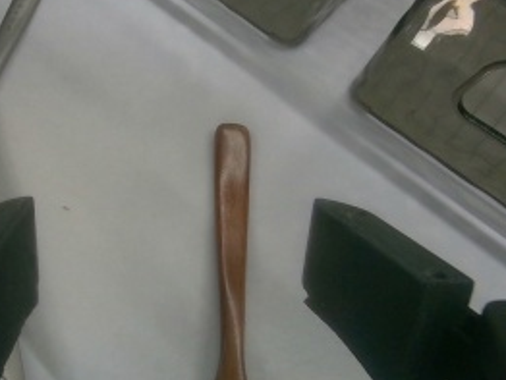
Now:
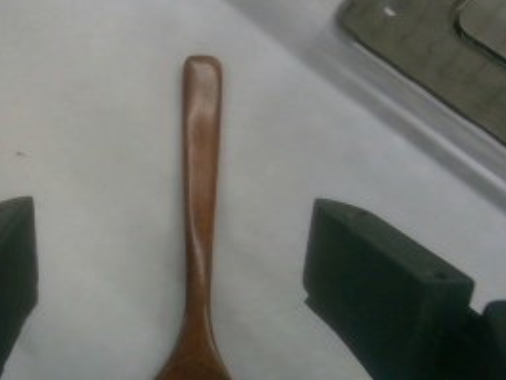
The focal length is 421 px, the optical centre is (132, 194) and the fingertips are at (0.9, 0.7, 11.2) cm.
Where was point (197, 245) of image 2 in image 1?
[231, 297]
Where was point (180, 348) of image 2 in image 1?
out of view
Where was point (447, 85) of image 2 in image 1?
[453, 154]
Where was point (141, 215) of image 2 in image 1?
[178, 268]
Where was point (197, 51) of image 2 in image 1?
[228, 119]
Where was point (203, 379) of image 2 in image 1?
out of view
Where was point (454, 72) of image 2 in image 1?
[459, 143]
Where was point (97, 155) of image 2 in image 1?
[136, 211]
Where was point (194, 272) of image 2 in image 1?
[228, 322]
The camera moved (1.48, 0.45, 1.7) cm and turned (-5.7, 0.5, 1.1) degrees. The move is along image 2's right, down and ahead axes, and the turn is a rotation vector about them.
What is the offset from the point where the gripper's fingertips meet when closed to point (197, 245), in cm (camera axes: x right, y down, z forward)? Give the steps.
In image 1: (231, 297)
Lens distortion: small
Without the rotation = (231, 297) rotated by (5.7, -0.5, -1.1) degrees = (227, 252)
Shift in x = 227 - 197 = 30 px
Pixels from centre = 227 - 132 = 95 px
Depth = (focal length * move right - pixels from centre * move ahead) / shift = (421 * 1.48 - 95 * 1.7) / 30 = (623.08 - 161.5) / 30 = 461.58 / 30 = 15.4 cm
Right of the camera = (x - centre x) * depth / focal length = (197 - 132) * 15.4 / 421 = 2.4 cm
Down from the camera = (y - centre y) * depth / focal length = (245 - 194) * 15.4 / 421 = 1.9 cm
From the fingertips = (right, down, depth) - fingertips = (2.4, 1.9, 15.4) - (0.9, 0.7, 11.2) = (1.5, 1.2, 4.2) cm
Between the fingers? no
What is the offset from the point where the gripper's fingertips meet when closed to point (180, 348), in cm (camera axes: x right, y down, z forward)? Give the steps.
In image 1: out of view, so can't triangulate
Depth ≈ 14.5 cm
Right of the camera = (x - centre x) * depth / focal length = (180 - 132) * 14.5 / 421 = 1.7 cm
Down from the camera = (y - centre y) * depth / focal length = (348 - 194) * 14.5 / 421 = 5.3 cm
From the fingertips = (right, down, depth) - fingertips = (1.7, 5.3, 14.5) - (0.9, 0.7, 11.2) = (0.8, 4.6, 3.3) cm
Between the fingers? no
